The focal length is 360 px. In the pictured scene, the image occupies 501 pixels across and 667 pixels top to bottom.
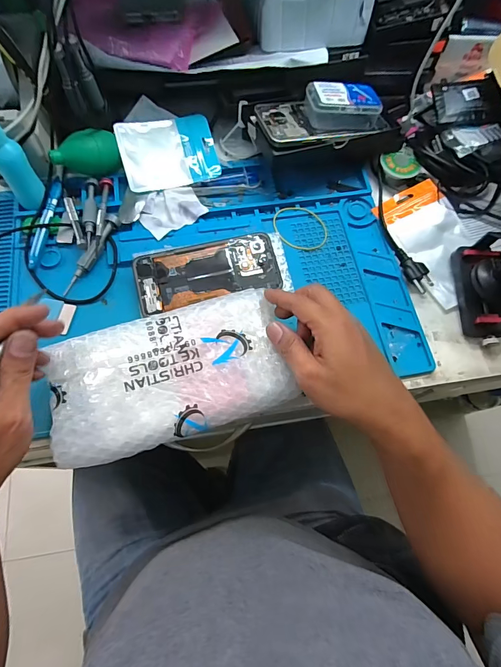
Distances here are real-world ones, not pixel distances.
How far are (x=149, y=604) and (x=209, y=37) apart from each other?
59.1 cm

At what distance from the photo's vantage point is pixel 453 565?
307 millimetres

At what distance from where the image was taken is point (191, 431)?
0.331m

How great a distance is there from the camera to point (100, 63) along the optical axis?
42.0 cm

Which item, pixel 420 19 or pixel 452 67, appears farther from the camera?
pixel 452 67

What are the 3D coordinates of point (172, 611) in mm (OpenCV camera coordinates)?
(-61, 219, 280)

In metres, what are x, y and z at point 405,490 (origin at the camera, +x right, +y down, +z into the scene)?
(0.132, 0.135, 0.308)

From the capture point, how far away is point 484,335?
399mm

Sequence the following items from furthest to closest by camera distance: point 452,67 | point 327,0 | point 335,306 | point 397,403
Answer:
point 452,67
point 327,0
point 335,306
point 397,403

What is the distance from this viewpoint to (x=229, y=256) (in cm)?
41.6

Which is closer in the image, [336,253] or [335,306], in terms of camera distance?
[335,306]

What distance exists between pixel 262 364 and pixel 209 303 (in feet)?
0.273

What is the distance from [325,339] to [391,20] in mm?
425

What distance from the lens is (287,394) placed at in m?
0.346

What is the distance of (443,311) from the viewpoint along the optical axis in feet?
1.390

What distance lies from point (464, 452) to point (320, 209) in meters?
1.015

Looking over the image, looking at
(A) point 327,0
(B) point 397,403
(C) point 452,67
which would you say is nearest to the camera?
(B) point 397,403

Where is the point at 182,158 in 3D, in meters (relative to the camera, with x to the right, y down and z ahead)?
(-0.088, -0.226, 0.463)

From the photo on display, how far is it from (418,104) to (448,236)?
8.82 inches

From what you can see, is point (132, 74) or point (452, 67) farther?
point (452, 67)

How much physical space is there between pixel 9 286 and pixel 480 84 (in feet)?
2.109

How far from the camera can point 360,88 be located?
44.2 cm

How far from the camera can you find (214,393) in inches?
13.17
